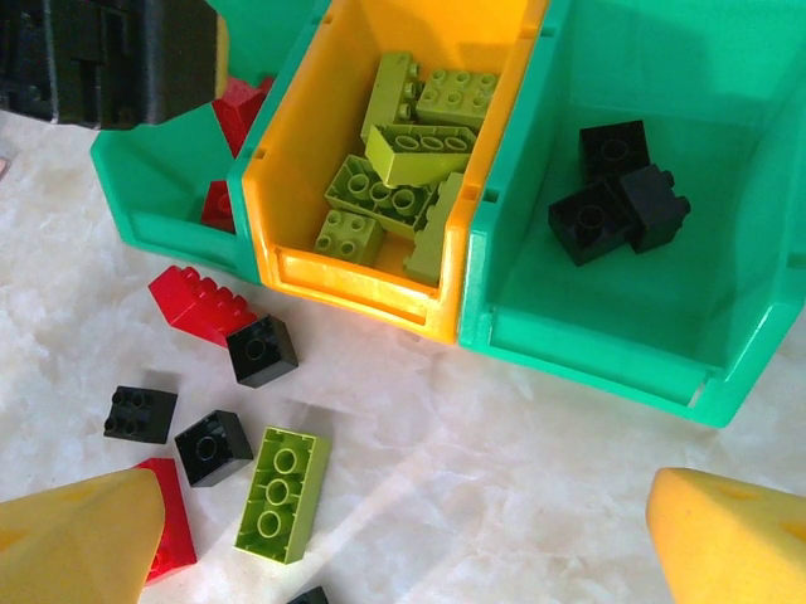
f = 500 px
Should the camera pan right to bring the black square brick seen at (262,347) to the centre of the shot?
No.
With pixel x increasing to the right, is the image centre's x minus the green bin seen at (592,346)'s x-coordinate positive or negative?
Negative.
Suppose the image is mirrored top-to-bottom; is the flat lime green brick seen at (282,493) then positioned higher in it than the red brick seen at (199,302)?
Yes.
